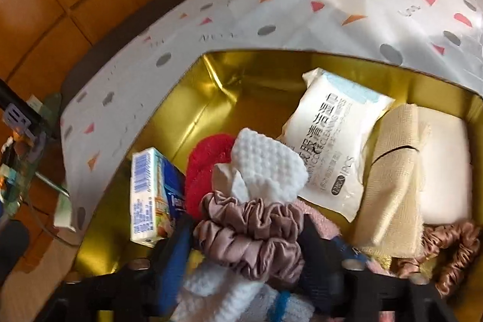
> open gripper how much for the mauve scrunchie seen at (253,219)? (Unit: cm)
1.7 cm.
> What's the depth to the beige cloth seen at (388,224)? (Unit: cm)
10.7 cm.
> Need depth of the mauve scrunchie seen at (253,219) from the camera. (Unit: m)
0.096 m.
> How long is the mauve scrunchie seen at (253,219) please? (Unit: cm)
4.7 cm.
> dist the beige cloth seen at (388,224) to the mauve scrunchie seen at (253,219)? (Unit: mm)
75 mm.
